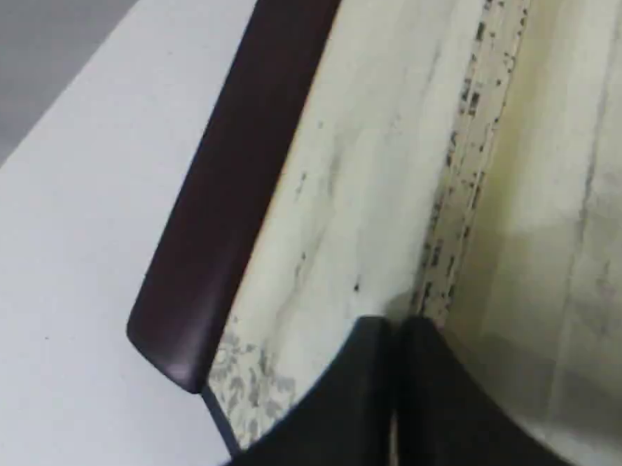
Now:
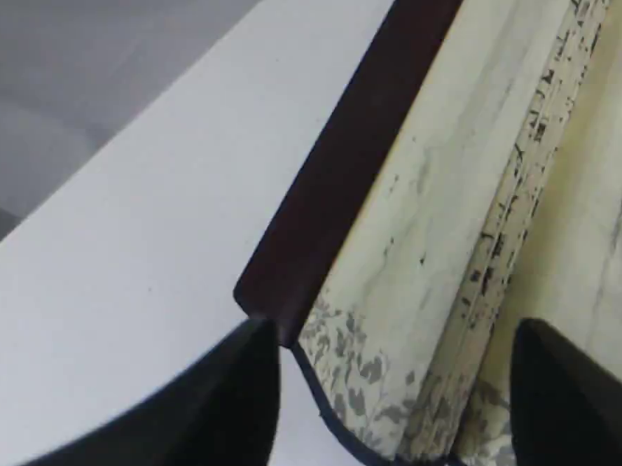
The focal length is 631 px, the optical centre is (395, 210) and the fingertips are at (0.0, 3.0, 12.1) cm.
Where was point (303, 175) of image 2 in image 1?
[192, 178]
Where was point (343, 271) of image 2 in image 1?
[252, 294]
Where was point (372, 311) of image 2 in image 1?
[286, 347]
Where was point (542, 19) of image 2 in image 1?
out of view
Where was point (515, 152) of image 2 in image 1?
[452, 135]
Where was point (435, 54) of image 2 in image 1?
[332, 22]
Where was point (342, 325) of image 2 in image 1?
[255, 364]
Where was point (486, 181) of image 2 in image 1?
[422, 179]
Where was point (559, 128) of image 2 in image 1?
[497, 94]
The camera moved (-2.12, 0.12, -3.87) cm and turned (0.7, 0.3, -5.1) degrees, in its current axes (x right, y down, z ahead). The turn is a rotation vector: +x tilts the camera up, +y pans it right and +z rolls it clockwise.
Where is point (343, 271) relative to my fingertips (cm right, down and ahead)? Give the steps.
Match in image 1: (252, 294)
Lens distortion: small
Without the rotation = (252, 294) rotated by (-0.7, -0.3, 5.1) degrees = (241, 289)
Parallax in x = 241 − 343 = -102 px
Pixels from centre = 241 − 395 = -154 px
Depth = (focal length × move right − pixels from centre × move ahead) / parallax = (631 × (-2.12) − (-154) × (-3.87)) / (-102) = (-1337.72 − 595.98) / (-102) = -1933.7 / (-102) = 19.0 cm
Right of the camera = (x − centre x) × depth / focal length = (343 − 395) × 19.0 / 631 = -1.6 cm
Down from the camera = (y − centre y) × depth / focal length = (271 − 210) × 19.0 / 631 = 1.8 cm
Offset = (right, down, depth) − fingertips = (-1.6, 1.8, 19.0) − (0.0, 3.0, 12.1) = (-1.6, -1.2, 6.9) cm
Between the fingers? no
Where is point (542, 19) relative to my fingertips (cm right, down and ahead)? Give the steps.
Match in image 1: out of view, so can't triangulate
Depth ≈ 16.6 cm
Right of the camera = (x − centre x) × depth / focal length = (542 − 395) × 16.6 / 631 = 3.9 cm
Down from the camera = (y − centre y) × depth / focal length = (19 − 210) × 16.6 / 631 = -5.0 cm
Offset = (right, down, depth) − fingertips = (3.9, -5.0, 16.6) − (0.0, 3.0, 12.1) = (3.9, -8.0, 4.5) cm
Between the fingers? no
